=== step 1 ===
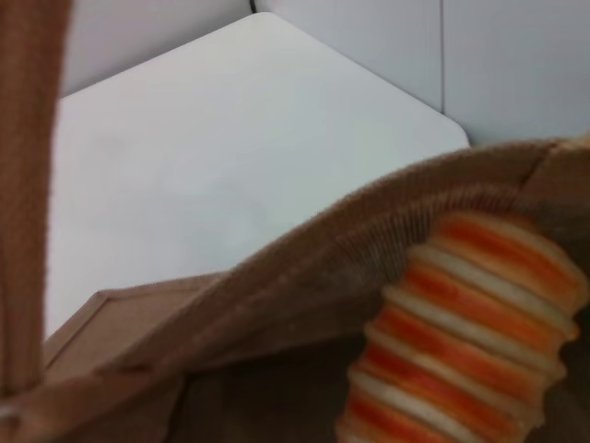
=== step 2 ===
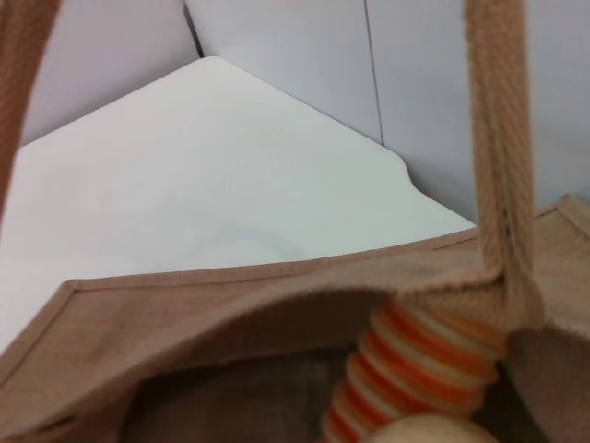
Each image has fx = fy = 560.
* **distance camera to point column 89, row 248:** 50.2 cm
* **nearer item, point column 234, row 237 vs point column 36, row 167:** point column 234, row 237
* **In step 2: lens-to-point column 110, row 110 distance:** 70.7 cm
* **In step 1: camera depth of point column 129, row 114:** 61.4 cm
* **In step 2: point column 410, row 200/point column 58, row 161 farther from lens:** point column 58, row 161
